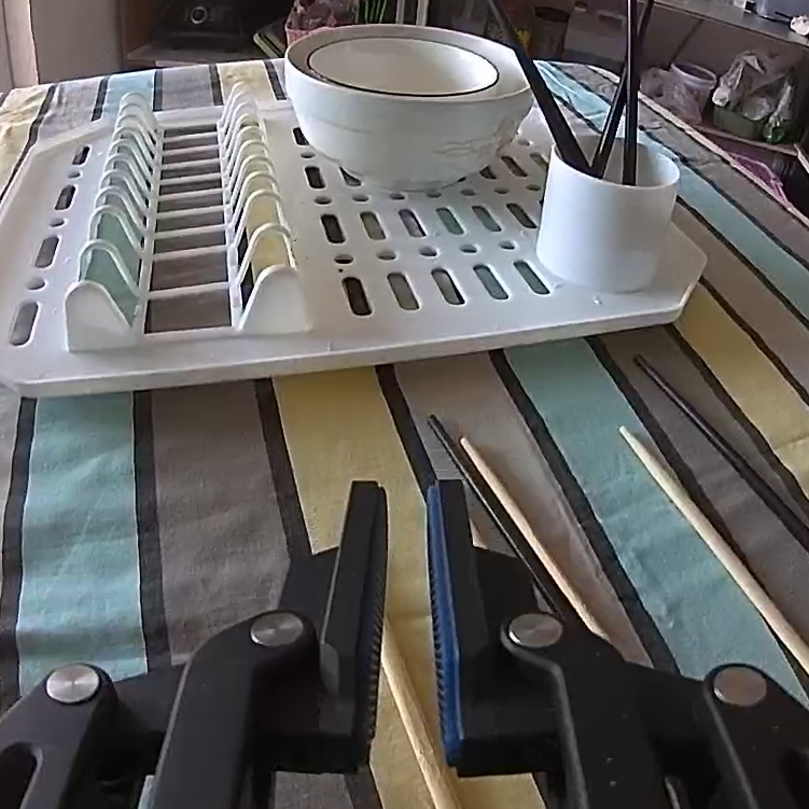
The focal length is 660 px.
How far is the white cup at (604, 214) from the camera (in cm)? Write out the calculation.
Real size ≈ 6.7 cm
Edges: (542, 203), (671, 227)
Size in the image = √((671 - 542)² + (227 - 203)²) = 131 px
Depth = focal length × real size / size in the image = 660 × 6.7 / 131 = 33.8 cm
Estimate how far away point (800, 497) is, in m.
0.248
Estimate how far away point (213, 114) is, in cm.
47.1
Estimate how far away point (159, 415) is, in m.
0.251
